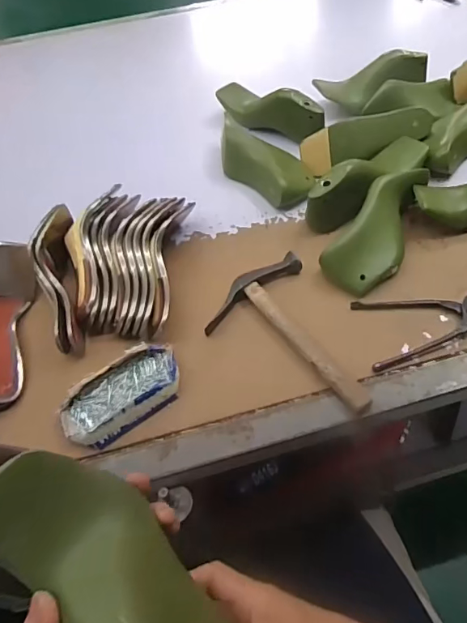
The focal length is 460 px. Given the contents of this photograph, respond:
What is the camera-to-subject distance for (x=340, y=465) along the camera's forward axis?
0.77 meters

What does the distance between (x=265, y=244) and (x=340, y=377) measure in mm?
250

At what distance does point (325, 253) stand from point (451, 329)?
180 millimetres

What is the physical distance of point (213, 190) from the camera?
0.74 meters

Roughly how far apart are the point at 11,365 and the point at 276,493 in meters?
0.44

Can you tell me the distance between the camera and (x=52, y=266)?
64.7cm

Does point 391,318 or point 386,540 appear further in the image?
point 386,540

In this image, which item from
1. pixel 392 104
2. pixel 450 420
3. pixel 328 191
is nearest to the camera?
pixel 328 191

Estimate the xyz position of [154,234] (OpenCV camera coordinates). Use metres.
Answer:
(-0.105, -0.105, 0.620)

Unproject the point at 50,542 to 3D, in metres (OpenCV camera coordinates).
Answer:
(-0.112, 0.141, 0.313)

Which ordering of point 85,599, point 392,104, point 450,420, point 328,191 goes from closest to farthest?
1. point 85,599
2. point 328,191
3. point 392,104
4. point 450,420

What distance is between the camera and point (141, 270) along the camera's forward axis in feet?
2.01

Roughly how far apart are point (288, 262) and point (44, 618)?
43.7 centimetres

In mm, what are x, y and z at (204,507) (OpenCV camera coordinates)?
(-40, 288, 725)

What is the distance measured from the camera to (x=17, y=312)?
626mm

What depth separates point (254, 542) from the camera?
0.74 meters

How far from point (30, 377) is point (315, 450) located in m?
0.45

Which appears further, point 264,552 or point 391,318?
point 264,552

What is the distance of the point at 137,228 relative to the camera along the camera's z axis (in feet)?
2.06

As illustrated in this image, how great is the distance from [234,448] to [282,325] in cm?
14.9

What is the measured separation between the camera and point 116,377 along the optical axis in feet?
1.84

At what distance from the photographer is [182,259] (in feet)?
2.17

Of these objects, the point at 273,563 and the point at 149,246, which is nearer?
the point at 149,246
